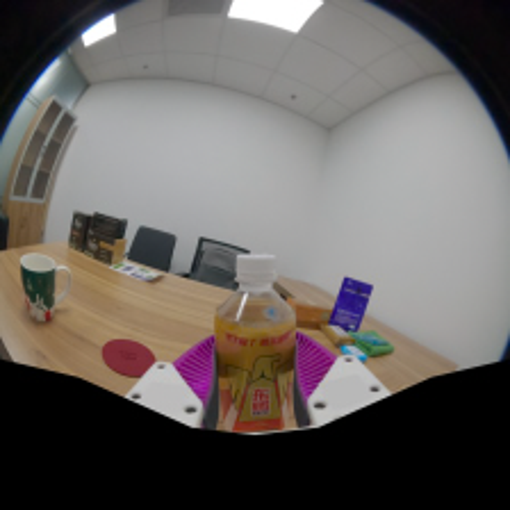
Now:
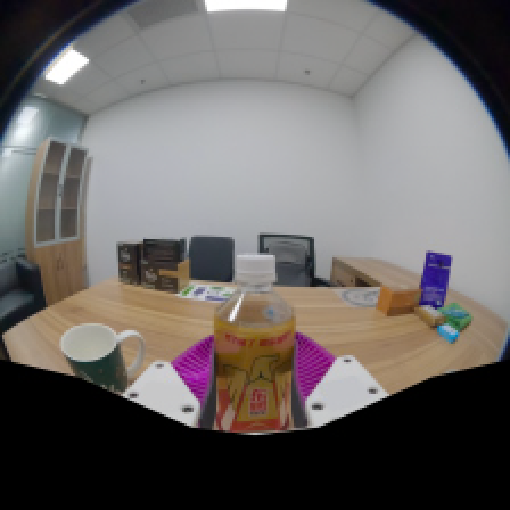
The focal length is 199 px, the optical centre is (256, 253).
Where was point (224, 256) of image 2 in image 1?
[165, 248]
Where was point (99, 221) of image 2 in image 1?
[65, 191]
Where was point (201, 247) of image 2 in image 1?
[146, 236]
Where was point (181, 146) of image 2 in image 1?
[154, 139]
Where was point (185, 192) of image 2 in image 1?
[145, 183]
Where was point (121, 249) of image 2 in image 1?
[76, 217]
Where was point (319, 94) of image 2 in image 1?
[298, 120]
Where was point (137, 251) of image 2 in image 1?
[88, 222]
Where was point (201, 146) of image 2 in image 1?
[171, 143]
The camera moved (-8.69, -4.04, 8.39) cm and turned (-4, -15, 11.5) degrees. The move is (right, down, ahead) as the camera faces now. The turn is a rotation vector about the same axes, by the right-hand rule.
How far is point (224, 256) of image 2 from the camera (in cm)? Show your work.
Match in image 1: (165, 248)
Lens distortion: too large to triangulate
Estimated depth ≈ 155.9 cm
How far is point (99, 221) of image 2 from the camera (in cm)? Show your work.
Match in image 1: (65, 191)
Lens distortion: too large to triangulate
Estimated depth ≈ 164.4 cm
